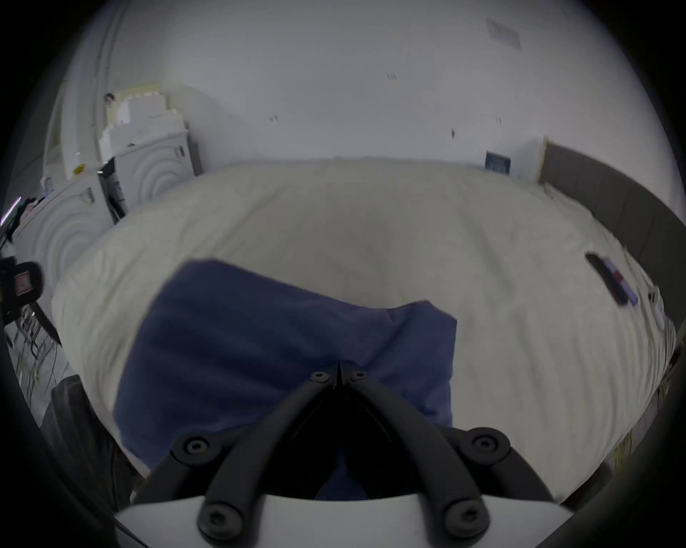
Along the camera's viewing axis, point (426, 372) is 12 centimetres out.
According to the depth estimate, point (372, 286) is 19 centimetres from the camera.
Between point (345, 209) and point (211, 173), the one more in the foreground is point (345, 209).
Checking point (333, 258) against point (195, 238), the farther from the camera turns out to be point (195, 238).
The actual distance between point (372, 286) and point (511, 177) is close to 98 centimetres.
